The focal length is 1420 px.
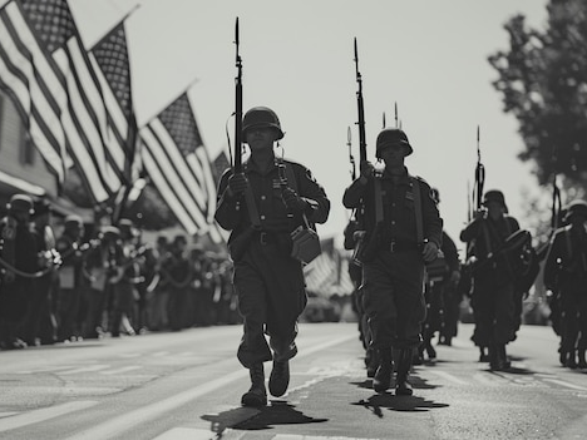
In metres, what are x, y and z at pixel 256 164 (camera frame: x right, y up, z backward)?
(-0.26, 0.38, -9.82)

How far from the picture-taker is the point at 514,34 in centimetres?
4120

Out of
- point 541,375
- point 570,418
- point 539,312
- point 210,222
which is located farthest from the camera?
point 539,312

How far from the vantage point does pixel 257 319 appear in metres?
9.59

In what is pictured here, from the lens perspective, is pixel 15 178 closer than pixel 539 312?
Yes

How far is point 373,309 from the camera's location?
10.7 m

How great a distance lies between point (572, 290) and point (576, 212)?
2.86ft

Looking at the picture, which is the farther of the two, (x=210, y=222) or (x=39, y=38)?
(x=210, y=222)

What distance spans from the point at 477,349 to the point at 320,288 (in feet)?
140

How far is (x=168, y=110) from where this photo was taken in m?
33.7

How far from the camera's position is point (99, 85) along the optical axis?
83.8 feet

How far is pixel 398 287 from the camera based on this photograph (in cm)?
1077

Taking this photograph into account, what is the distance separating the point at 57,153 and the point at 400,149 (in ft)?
42.9

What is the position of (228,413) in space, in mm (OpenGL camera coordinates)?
(-404, -1207, -8868)

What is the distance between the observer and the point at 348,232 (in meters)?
12.9

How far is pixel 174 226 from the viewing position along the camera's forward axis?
61.5 metres

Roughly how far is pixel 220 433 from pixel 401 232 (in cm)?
353

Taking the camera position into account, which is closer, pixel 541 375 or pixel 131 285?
pixel 541 375

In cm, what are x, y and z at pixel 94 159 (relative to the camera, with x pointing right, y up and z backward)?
(-354, 107, -2519)

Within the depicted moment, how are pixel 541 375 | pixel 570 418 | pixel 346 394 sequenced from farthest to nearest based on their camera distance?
pixel 541 375 > pixel 346 394 > pixel 570 418

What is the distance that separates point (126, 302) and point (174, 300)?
17.2ft

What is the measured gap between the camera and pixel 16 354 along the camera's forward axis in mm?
17172

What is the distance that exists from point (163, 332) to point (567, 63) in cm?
1613
